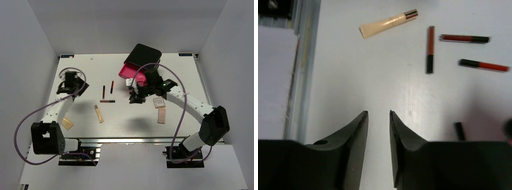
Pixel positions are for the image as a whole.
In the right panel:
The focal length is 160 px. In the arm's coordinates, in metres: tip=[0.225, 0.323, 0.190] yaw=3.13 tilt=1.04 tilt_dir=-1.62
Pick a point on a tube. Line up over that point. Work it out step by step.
Tube: pixel (389, 22)
Where the gripper would land: (377, 118)
Offset right in the picture ≈ 0.022 m
Offset up in the picture ≈ 0.206 m
Picture right, in the arm's axes = (cos(yaw), sin(yaw)) = (cos(3.13), sin(3.13)) = (-1.000, 0.012)
Picture up, in the arm's axes = (-sin(yaw), cos(yaw)) = (-0.012, -1.000)
Move = offset right * picture right + offset up * picture up = 0.022 * (-1.000, 0.012) + 0.206 * (-0.012, -1.000) = (-0.024, -0.206) m
Target = tip + move = (0.225, 0.323) + (-0.024, -0.206) = (0.201, 0.117) m
Length of the move = sqrt((-0.024)^2 + (-0.206)^2) = 0.207 m
Lined up before moving (within 0.02 m)? 0.207 >= 0.02, so no
